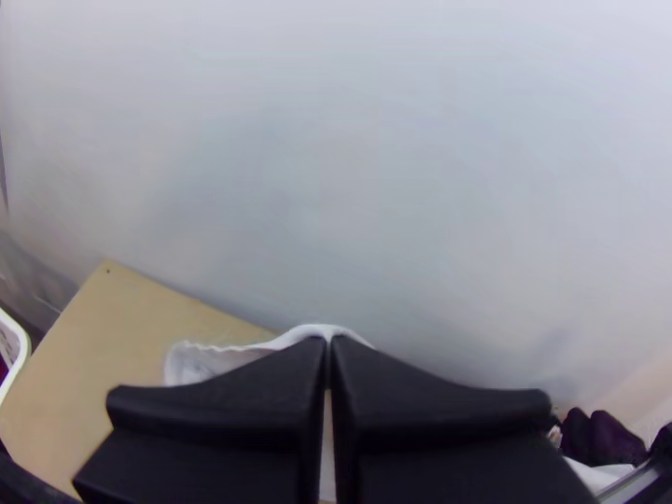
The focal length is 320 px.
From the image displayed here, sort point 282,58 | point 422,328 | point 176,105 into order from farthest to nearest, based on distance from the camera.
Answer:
point 422,328 > point 176,105 > point 282,58

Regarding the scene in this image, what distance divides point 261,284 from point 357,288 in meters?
0.156

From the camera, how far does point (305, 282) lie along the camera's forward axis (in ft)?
1.656

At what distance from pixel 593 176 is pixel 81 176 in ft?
2.637

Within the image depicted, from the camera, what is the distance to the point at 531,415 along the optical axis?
38 millimetres

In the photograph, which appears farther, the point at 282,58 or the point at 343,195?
the point at 343,195

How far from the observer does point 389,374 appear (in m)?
0.060

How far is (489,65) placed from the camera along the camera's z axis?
292 mm

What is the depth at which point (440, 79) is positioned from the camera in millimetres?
312

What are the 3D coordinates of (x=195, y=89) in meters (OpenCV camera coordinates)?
(-0.172, -0.202, 0.334)

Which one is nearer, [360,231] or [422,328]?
[360,231]

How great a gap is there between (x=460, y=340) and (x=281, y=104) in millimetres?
502

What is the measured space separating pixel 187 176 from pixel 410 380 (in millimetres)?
434

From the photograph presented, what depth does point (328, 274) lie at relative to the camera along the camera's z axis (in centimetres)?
49.4

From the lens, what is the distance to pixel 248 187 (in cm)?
41.4

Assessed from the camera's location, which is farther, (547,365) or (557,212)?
(547,365)

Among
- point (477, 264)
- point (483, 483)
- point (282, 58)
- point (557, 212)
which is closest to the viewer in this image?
point (483, 483)

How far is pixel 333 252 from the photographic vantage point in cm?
46.7

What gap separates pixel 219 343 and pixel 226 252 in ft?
0.499

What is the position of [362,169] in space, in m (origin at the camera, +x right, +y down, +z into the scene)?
(0.033, -0.102, 0.388)

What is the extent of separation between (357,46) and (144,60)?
270 millimetres

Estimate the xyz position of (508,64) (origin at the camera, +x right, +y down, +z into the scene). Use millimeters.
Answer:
(199, -215, 286)

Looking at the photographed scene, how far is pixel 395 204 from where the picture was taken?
1.356 feet
